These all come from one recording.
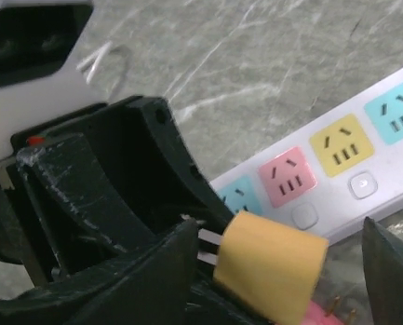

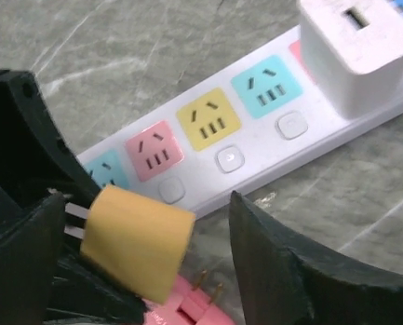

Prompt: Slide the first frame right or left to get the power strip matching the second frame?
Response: left

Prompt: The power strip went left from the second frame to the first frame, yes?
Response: no

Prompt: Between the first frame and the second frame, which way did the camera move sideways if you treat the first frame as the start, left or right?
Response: right

